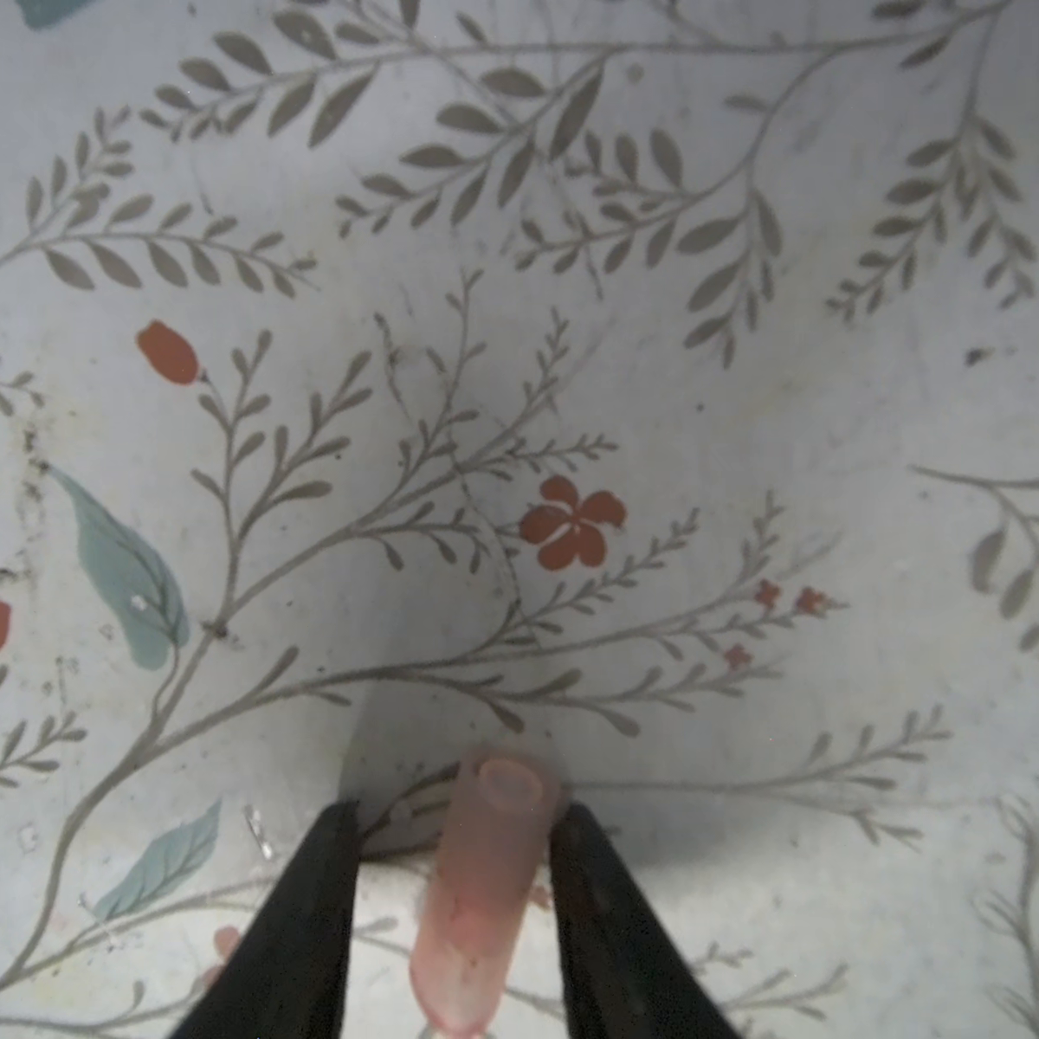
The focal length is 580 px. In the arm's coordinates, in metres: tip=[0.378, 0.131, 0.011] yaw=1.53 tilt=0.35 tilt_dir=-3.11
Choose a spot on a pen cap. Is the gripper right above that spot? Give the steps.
Pen cap: pixel (472, 891)
Spot straight below the gripper: (453, 839)
Error right in the picture ~ 0.003 m
Error up in the picture ~ -0.004 m
Picture right, in the arm's axes = (cos(yaw), sin(yaw)) = (cos(1.53), sin(1.53)) = (0.041, 0.999)
Picture up, in the arm's axes = (-sin(yaw), cos(yaw)) = (-0.999, 0.041)
Move = error right * picture right + error up * picture up = 0.003 * (0.041, 0.999) + (-0.004) * (-0.999, 0.041) = (0.004, 0.003) m
New position = tip + move = (0.378, 0.131) + (0.004, 0.003) = (0.382, 0.134) m
Distance to move = sqrt(0.004**2 + 0.003**2) = 0.005 m
Lined up (within 0.02 m)? 0.005 < 0.02, so yes
